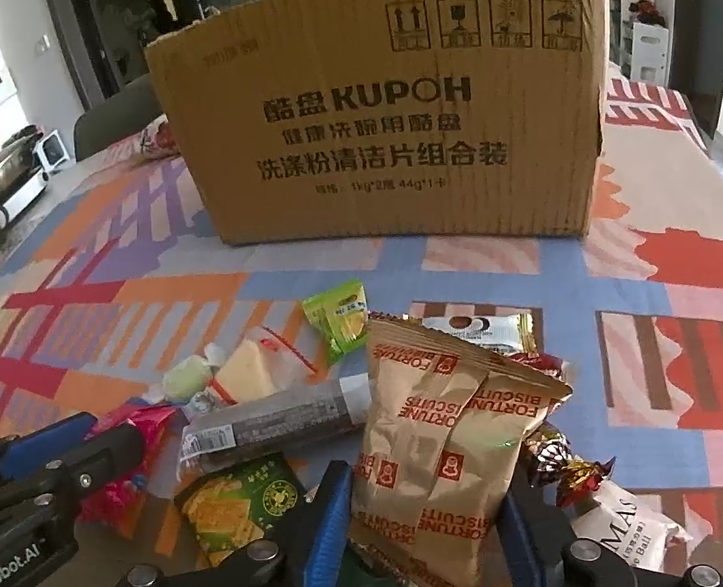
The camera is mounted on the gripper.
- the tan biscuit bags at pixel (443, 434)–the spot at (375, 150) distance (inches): 5.8
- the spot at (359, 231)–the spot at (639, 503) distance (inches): 7.8
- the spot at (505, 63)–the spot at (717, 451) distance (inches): 7.0
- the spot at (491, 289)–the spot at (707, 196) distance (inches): 7.7
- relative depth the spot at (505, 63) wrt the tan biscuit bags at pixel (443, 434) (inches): 2.1
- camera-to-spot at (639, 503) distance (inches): 3.5
